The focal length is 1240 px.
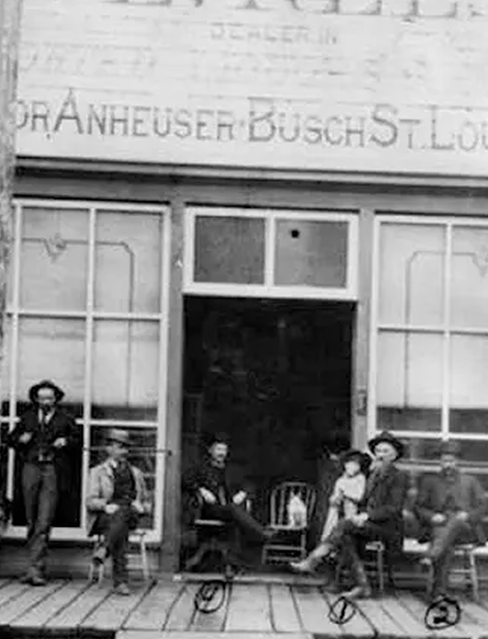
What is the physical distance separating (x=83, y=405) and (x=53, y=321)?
0.73 m

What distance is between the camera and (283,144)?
1000 cm

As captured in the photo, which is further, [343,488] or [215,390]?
[215,390]

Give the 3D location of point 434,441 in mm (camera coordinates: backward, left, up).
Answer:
(-10020, -1539, -988)

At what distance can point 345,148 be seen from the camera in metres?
10.0

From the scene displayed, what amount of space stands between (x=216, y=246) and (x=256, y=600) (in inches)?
112

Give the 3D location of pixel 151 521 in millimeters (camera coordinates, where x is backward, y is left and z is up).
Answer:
(-9982, 739, -1622)

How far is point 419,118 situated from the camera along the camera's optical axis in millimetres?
10021

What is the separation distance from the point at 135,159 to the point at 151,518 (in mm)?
2891

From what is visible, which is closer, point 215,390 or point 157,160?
point 157,160

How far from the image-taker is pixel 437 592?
8729mm

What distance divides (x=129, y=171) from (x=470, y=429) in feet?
11.3

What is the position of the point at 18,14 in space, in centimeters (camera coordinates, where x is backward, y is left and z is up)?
(-710, 130, 176)

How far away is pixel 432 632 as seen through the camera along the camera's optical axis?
7.73 metres

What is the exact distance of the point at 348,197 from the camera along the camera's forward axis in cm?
1000

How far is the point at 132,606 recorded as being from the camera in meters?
8.48

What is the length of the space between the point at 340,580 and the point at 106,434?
2.21 metres

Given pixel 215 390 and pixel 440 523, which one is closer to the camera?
pixel 440 523

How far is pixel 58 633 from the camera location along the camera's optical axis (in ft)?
24.9

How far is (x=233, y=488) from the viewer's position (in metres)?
12.3

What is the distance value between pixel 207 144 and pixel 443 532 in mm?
3590
